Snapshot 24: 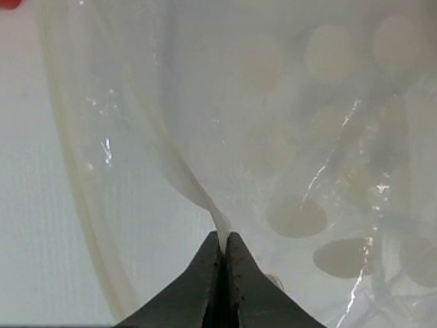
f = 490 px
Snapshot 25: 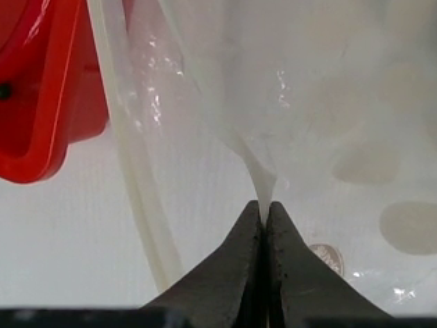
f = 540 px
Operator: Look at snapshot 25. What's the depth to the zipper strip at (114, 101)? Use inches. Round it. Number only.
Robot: 13
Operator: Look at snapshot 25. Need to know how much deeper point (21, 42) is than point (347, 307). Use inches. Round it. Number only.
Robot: 10
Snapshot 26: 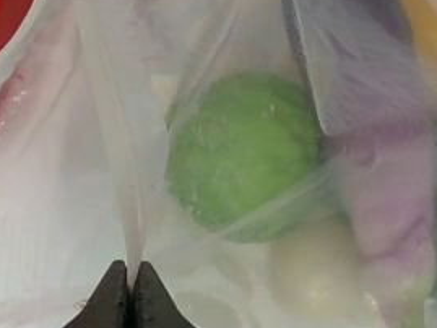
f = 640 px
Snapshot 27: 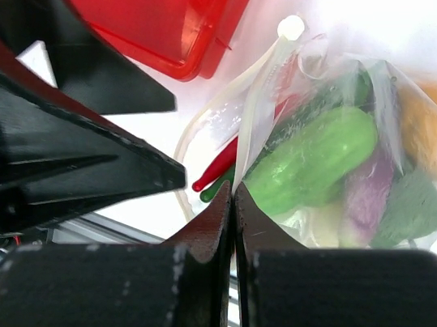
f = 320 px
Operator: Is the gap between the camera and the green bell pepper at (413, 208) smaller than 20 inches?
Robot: yes
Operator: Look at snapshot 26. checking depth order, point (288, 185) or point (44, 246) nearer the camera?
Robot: point (288, 185)
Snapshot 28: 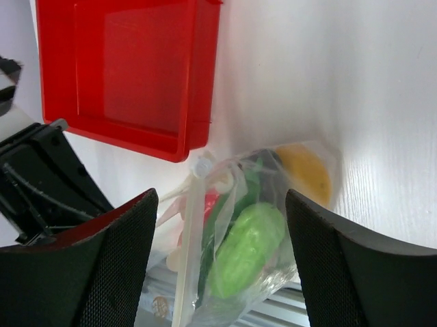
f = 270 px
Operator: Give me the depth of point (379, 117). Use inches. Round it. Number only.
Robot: 12
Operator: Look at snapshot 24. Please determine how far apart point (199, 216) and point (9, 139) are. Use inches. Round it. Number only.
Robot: 6
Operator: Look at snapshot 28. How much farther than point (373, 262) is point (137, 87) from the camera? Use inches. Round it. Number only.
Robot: 18
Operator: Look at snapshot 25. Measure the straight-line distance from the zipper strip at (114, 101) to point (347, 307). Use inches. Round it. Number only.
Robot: 10
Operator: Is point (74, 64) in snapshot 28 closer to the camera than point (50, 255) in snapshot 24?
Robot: no
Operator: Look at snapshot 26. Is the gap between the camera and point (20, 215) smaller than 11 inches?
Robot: no
